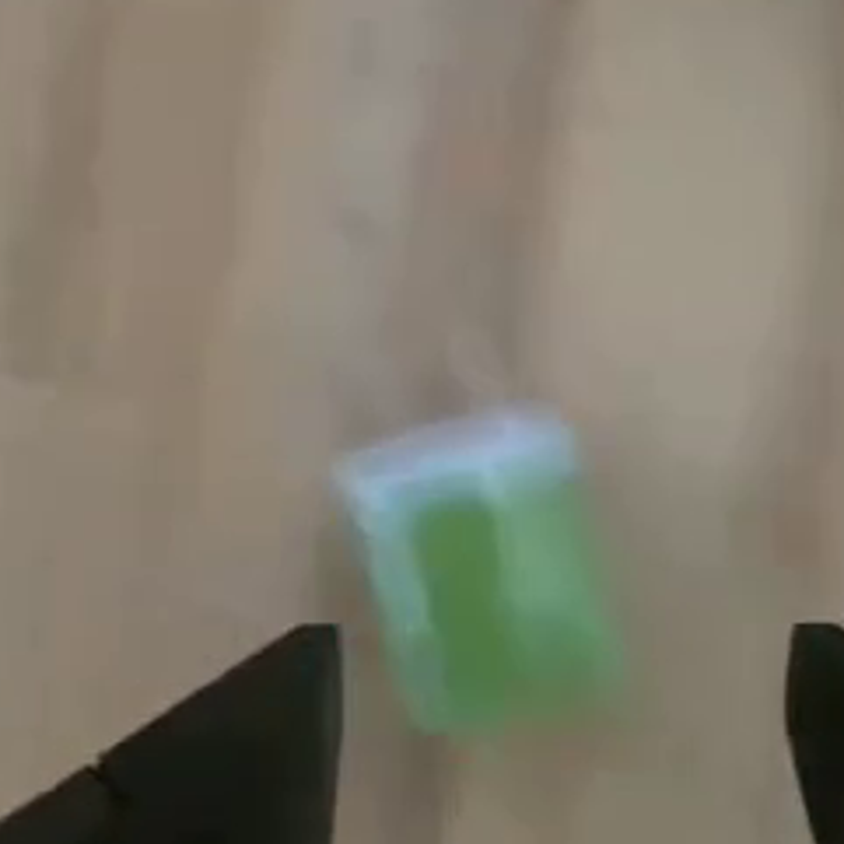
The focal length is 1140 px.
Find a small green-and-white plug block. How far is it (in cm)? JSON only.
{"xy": [478, 569], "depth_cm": 13.7}
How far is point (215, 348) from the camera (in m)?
0.17
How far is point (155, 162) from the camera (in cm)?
16.9
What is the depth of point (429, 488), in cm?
13.7
